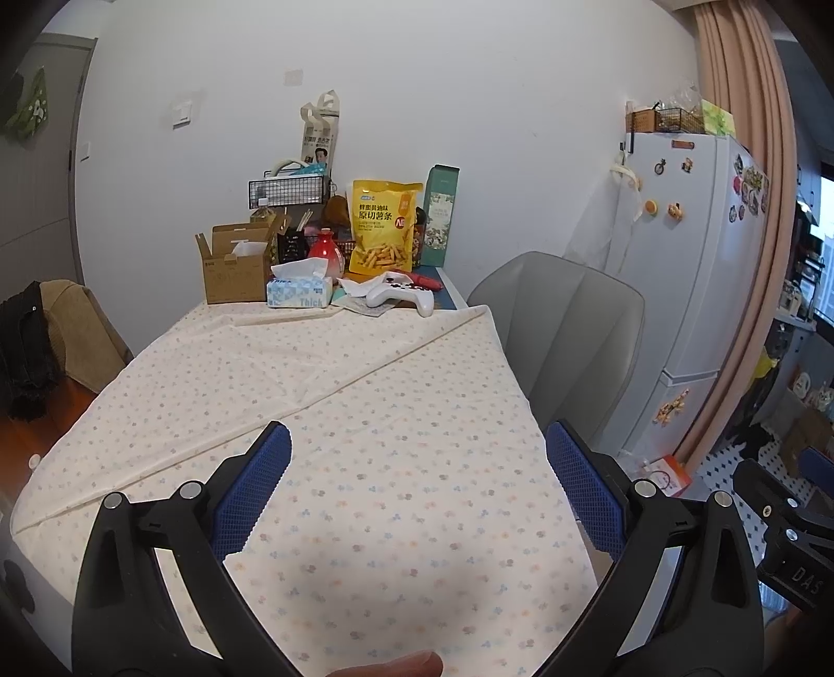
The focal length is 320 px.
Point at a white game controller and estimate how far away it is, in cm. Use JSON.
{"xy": [392, 287], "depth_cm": 72.5}
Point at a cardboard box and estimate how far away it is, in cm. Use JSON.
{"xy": [233, 278], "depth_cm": 65.6}
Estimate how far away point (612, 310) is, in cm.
61.3
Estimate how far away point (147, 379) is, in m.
0.39
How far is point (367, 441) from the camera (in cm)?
36.9
